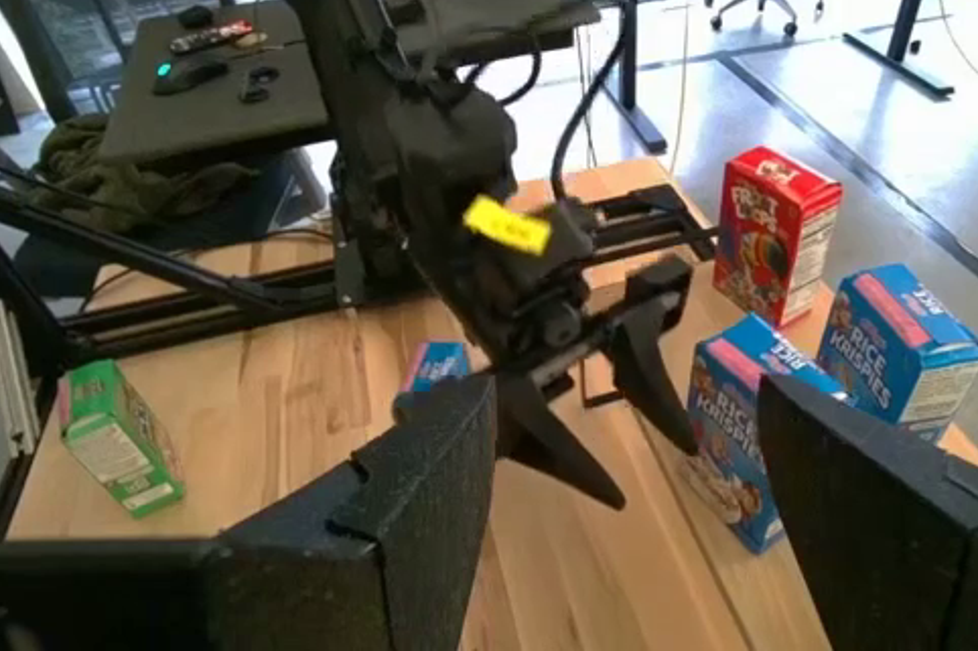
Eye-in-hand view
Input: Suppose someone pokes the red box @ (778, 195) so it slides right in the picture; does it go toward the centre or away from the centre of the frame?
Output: away from the centre
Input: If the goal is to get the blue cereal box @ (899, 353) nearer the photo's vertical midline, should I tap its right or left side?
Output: right
